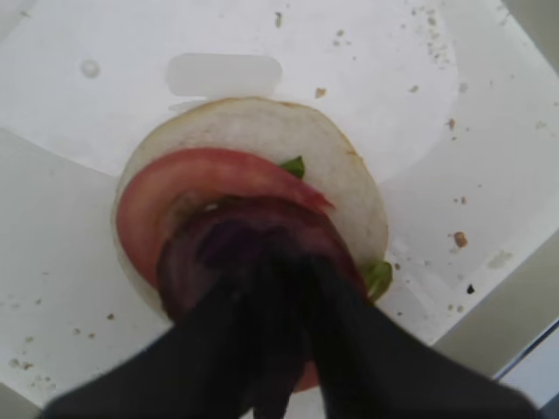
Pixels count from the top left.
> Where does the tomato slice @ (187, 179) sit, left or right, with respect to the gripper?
left
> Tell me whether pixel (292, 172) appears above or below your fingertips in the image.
above
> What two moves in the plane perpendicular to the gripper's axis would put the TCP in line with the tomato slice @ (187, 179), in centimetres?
left by 2.9cm, up by 2.5cm
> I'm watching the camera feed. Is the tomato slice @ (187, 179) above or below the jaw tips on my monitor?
above
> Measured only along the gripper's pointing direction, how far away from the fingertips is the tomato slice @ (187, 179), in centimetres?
2.1cm
